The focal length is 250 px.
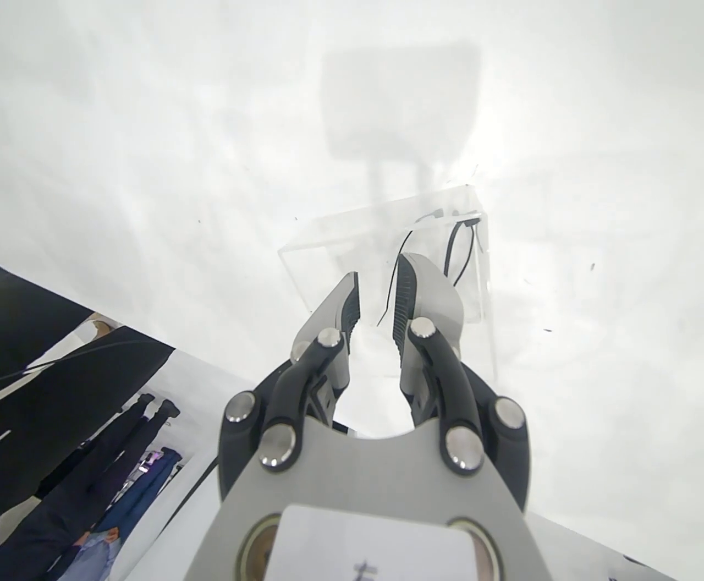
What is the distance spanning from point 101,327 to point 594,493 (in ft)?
8.85

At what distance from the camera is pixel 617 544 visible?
0.895ft

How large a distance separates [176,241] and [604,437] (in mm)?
362

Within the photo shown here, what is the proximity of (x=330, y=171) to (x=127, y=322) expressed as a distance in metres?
0.31

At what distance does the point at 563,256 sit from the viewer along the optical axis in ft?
0.41

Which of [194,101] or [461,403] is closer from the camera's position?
[461,403]

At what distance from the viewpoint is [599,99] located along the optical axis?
0.301ft

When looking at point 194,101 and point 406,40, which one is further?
point 194,101

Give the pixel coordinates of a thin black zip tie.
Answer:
(471, 248)

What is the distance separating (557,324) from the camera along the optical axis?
146 millimetres

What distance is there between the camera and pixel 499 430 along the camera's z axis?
0.209 feet

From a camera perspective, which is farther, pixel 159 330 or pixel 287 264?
pixel 159 330

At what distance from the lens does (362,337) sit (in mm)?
196

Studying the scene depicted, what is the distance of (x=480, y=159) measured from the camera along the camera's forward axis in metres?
0.11

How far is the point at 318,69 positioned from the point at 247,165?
6.6 centimetres

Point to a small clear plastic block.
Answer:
(352, 242)

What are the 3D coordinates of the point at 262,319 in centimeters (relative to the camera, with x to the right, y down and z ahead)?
(-9.8, 4.3, 21.8)

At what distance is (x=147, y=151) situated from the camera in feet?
0.51

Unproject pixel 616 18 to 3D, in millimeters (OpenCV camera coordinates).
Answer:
(81, -84, 80)
